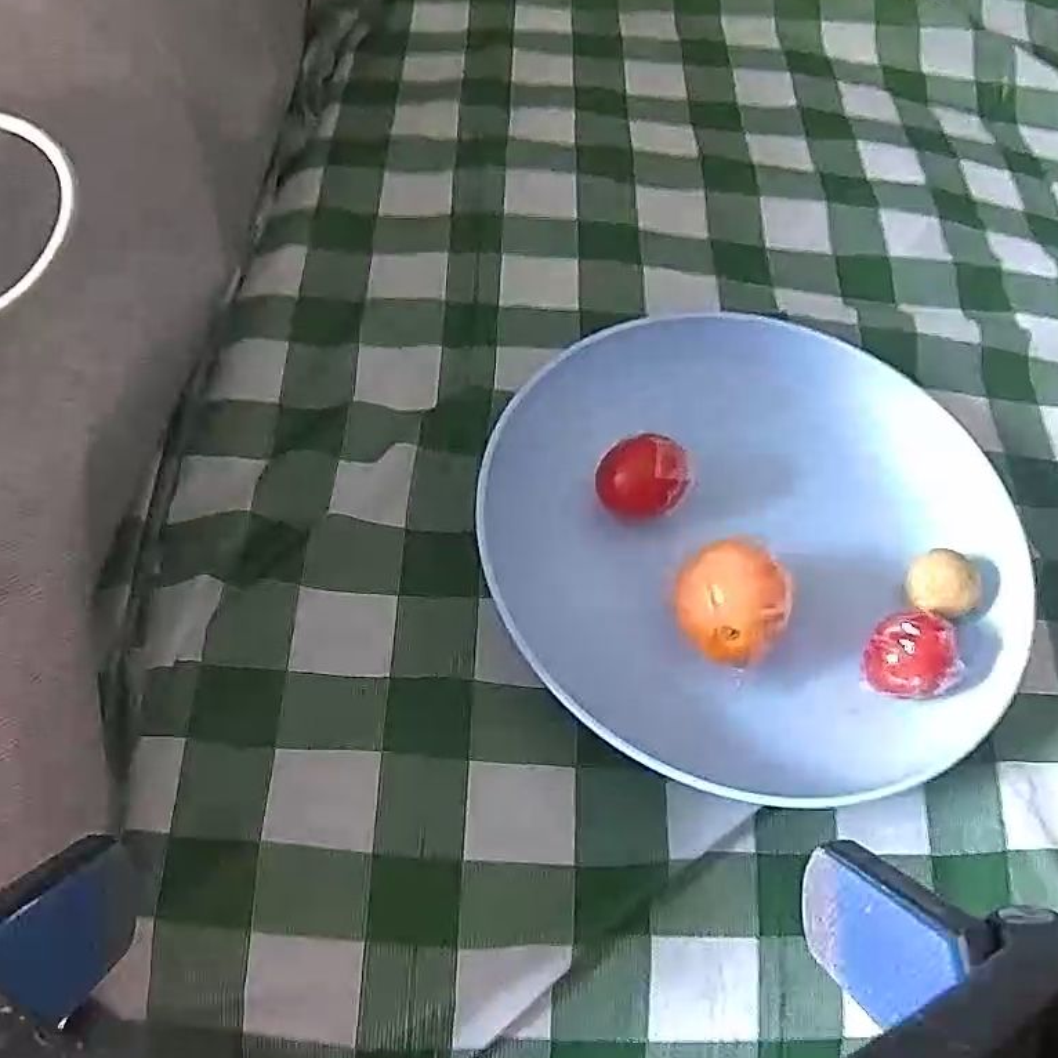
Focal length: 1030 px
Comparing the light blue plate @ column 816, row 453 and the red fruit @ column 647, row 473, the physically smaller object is the red fruit.
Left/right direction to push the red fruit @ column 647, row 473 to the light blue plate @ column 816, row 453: right.
